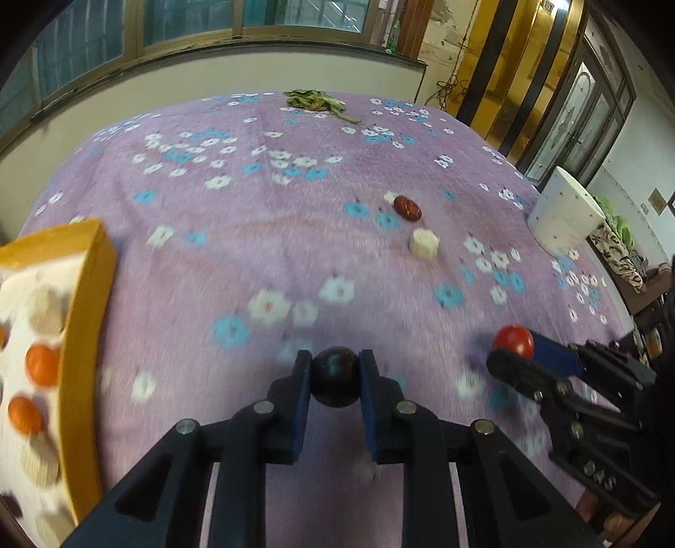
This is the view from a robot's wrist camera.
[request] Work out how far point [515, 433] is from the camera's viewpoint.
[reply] 13.6 centimeters
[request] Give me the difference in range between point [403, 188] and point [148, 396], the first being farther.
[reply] 14.8 centimeters
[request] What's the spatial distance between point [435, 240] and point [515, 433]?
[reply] 16.9 centimeters
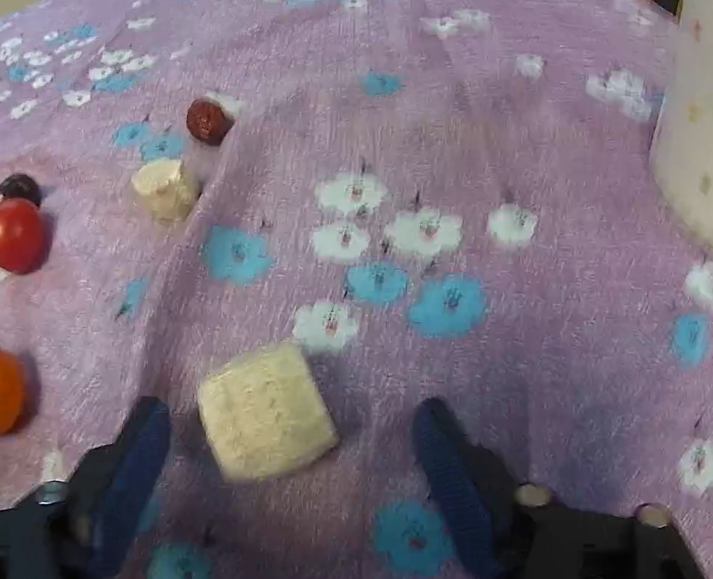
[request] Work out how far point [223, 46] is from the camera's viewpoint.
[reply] 25.5 centimeters
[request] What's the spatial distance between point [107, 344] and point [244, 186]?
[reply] 8.4 centimeters
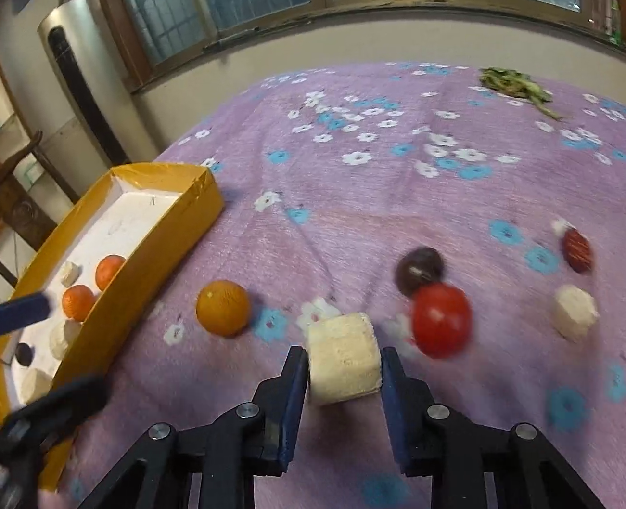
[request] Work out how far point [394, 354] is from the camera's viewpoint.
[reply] 10.5 centimeters
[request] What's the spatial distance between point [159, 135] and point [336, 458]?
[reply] 218.9 centimeters
